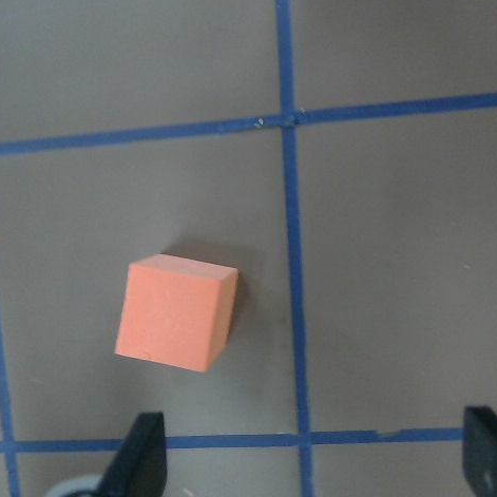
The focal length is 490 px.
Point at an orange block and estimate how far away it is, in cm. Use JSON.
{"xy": [179, 299], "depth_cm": 30.7}
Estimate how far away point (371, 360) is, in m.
0.360
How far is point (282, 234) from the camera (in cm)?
35.8
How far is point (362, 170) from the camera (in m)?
0.348
